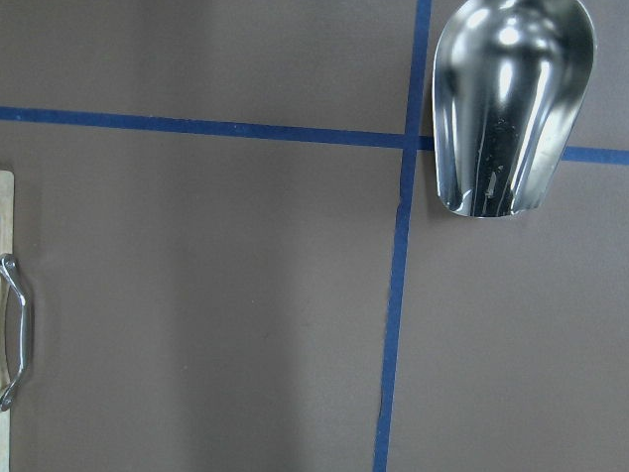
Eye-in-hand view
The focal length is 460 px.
Of the surface at (469, 19) and the surface at (23, 128), the one with the larger depth is the surface at (23, 128).
Of the surface at (249, 372) and the surface at (464, 100), the one with the larger depth is the surface at (249, 372).
The surface at (23, 128) and the surface at (469, 19) are 0.323 m apart.
The distance from the surface at (249, 372) to the surface at (159, 387) is 0.070 m.
The camera is separated from the surface at (534, 304) by 0.330 m.
Measured from the camera, the surface at (343, 193) is 0.332 m away.
The surface at (159, 387) is at a depth of 0.350 m.
The distance separating the surface at (534, 304) and the surface at (464, 100) is roughly 0.154 m.
